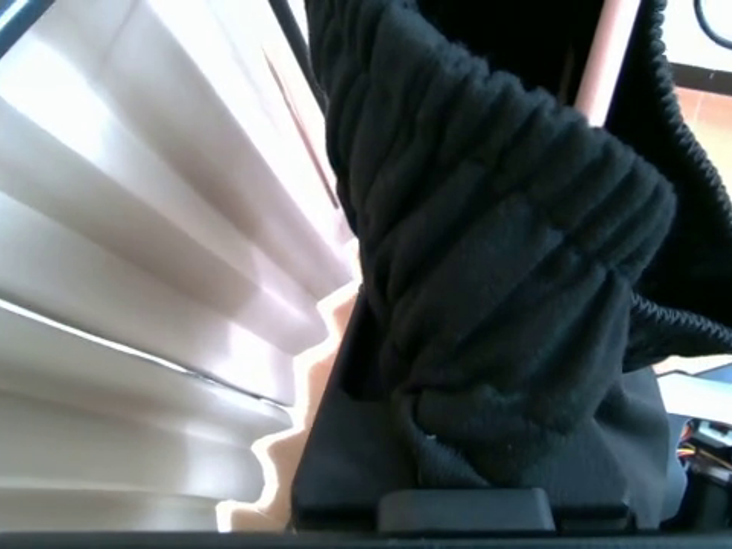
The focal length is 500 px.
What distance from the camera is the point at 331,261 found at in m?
1.380

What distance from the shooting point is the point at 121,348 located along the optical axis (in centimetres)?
85.5

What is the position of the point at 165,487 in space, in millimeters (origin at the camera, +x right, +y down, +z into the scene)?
(-408, 434, 1038)

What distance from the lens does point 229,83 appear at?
2.858 ft

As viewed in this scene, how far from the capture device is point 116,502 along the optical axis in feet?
3.089

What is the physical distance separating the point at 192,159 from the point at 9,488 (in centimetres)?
56.7

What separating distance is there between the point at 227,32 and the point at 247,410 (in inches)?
32.69

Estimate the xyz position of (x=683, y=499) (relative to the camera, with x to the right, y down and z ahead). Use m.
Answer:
(0.602, 0.427, 0.912)

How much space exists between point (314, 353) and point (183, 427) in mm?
489

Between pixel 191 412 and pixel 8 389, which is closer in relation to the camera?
pixel 8 389

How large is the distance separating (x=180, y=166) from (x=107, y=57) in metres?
0.218

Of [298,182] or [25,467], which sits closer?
[25,467]

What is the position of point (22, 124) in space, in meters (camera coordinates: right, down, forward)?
(-0.407, -0.178, 0.612)

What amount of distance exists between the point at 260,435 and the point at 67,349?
0.687m

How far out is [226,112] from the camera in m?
0.874

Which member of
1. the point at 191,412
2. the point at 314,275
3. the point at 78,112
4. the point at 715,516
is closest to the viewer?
the point at 78,112

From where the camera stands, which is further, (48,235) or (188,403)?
(188,403)

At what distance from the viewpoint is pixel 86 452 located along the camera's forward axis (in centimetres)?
84.5

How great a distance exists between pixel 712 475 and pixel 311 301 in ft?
3.316

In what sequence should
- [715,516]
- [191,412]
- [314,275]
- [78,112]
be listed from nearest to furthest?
[78,112]
[715,516]
[191,412]
[314,275]

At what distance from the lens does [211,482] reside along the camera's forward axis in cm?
118.0

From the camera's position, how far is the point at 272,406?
52.50 inches

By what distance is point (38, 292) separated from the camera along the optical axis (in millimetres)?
704
